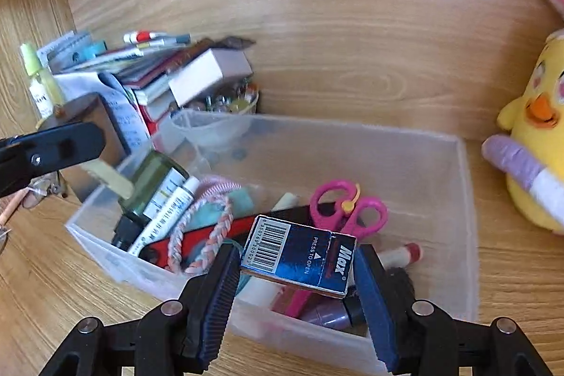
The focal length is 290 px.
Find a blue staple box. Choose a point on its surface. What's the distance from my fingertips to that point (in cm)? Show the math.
Where the fingertips would meet: pixel (296, 261), depth ≈ 12.9 cm
Blue staple box: pixel (298, 257), depth ≈ 12.0 cm
Ahead = object depth − fingertip depth = 12.0 − 12.9 = -0.9 cm
Right of the fingertips ≈ 0.1 cm
Down from the fingertips ≈ -0.4 cm
Total distance = √(ahead² + right² + down²) = √((-0.9)² + 0.1² + (-0.4)²) = 1.0 cm
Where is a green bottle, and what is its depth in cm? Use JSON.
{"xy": [149, 177], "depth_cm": 20.5}
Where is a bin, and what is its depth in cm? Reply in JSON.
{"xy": [466, 198], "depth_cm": 14.9}
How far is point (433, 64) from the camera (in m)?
0.27
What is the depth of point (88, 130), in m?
0.11
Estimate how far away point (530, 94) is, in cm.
18.3
